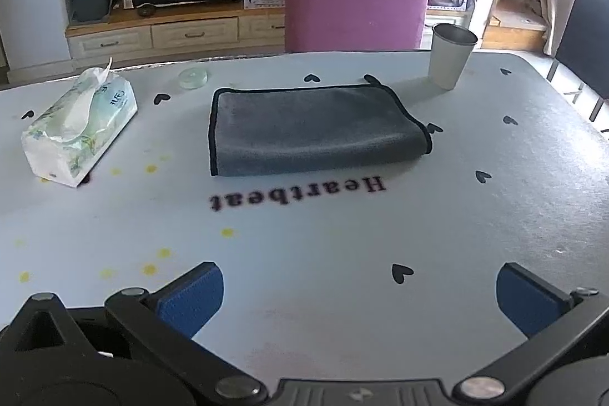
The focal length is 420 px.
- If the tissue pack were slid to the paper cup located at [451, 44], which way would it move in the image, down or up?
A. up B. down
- A. up
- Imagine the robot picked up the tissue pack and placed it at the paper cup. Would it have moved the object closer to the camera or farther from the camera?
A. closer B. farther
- B. farther
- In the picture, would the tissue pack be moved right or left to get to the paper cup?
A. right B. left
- A. right
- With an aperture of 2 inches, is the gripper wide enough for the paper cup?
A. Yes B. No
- B. No
